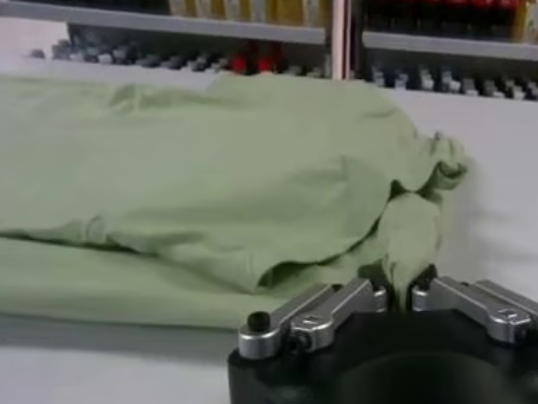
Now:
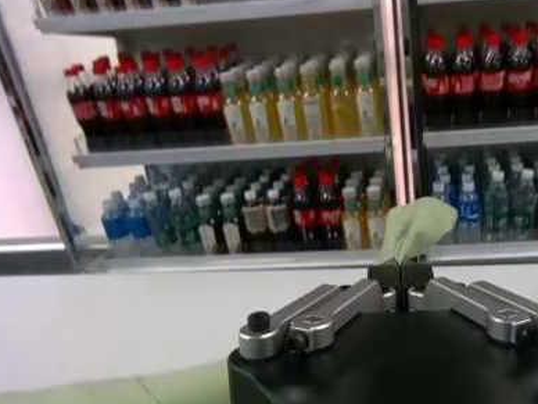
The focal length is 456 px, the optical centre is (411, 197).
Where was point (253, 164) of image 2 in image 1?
[190, 41]
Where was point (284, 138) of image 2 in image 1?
[226, 16]
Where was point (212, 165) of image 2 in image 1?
[146, 38]
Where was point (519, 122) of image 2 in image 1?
[452, 35]
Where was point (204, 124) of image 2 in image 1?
out of view
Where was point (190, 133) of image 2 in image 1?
out of view
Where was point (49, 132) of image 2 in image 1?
out of view
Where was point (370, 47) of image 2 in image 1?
out of view
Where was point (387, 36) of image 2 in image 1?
out of view
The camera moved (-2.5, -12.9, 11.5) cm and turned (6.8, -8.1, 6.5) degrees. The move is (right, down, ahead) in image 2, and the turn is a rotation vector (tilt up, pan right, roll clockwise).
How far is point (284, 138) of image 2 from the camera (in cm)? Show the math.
Same point in image 1: (226, 16)
Lens distortion: small
With the camera's turn undone = (226, 16) rotated by (-6.8, 8.1, -6.5) degrees = (288, 99)
Disparity in y = 99 - 138 = -39 px
Pixels from centre = 99 - 197 = -98 px
Depth = (focal length · move down - pixels from centre · move ahead) / disparity = (456 · (-12.9) - (-98) · 11.5) / (-39) = (-5882.4 - (-1127)) / (-39) = -4755.4 / (-39) = 121.9 cm
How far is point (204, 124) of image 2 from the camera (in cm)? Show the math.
Same point in image 1: out of view, so can't triangulate
Depth by eye ≈ 123.2 cm
